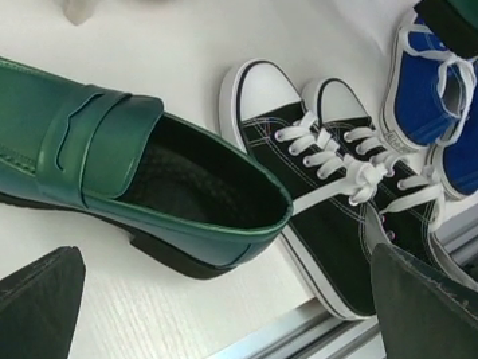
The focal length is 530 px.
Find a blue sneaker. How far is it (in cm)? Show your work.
Location: (431, 86)
Edges: (390, 78), (473, 94)
Size in pixels = sqrt((473 - 390)^2 + (94 - 78)^2) = 85 px
Real size ≈ 9.1 cm
Distance = focal length * real size / size in pixels = 530 * 9.1 / 85 = 56.7 cm
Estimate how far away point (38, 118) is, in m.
0.328
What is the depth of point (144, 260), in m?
0.402
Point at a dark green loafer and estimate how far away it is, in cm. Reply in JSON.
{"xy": [24, 136], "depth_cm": 32.3}
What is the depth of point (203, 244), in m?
0.350
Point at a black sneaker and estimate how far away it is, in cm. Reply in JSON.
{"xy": [332, 231], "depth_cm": 44.0}
